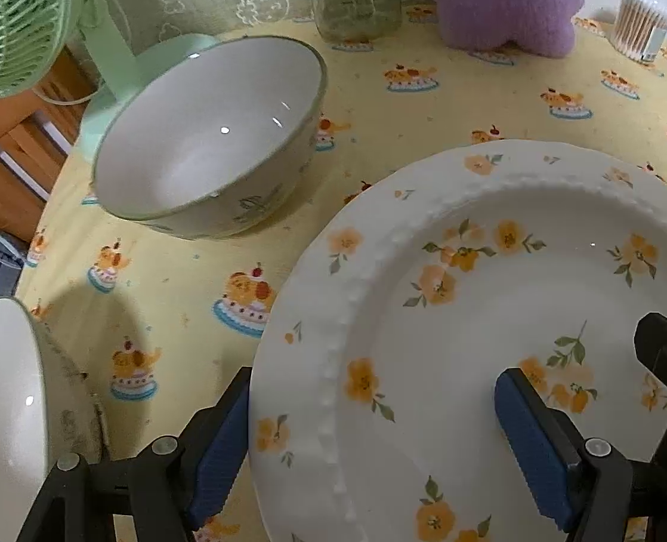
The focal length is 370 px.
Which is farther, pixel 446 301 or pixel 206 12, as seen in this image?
pixel 206 12

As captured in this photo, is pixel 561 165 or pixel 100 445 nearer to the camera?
pixel 561 165

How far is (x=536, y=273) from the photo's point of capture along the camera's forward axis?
0.13 meters

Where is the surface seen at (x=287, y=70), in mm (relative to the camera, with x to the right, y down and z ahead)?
(-26, -103, 169)

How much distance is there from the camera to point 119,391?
175 millimetres

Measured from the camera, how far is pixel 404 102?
0.23 metres

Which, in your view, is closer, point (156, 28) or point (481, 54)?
point (481, 54)

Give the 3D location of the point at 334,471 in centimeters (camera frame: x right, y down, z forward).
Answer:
(-0.1, 5.4, 8.9)

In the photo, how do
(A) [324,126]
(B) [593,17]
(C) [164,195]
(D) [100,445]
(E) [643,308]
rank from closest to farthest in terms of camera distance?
(E) [643,308] → (D) [100,445] → (C) [164,195] → (A) [324,126] → (B) [593,17]

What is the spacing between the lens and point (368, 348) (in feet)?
0.37

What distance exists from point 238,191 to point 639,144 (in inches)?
10.25

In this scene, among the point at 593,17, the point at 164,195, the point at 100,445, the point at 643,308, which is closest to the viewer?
the point at 643,308

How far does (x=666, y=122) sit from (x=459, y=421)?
0.959 ft

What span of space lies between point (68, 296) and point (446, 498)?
257 mm

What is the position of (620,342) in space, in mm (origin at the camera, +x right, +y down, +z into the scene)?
(110, 28, 108)

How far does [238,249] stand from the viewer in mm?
198

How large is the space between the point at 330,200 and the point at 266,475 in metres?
0.15

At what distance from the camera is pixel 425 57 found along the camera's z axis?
0.25 metres

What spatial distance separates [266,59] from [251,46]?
16mm

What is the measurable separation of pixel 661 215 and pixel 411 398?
0.408 feet

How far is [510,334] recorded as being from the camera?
0.397 ft

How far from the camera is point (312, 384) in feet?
0.33

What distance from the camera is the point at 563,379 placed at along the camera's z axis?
11.0cm
